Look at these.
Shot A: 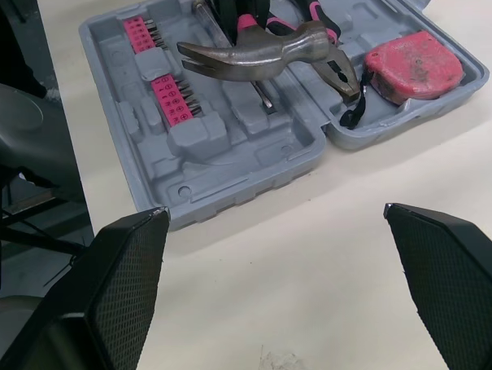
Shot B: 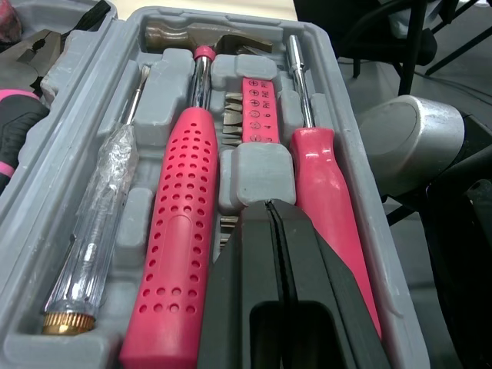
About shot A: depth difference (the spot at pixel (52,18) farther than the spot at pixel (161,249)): 8.3 inches
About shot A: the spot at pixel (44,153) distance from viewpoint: 13.6 inches
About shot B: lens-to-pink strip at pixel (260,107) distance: 5.7 inches
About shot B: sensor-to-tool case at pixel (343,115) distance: 5.6 inches
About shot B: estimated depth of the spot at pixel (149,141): 5.2 inches
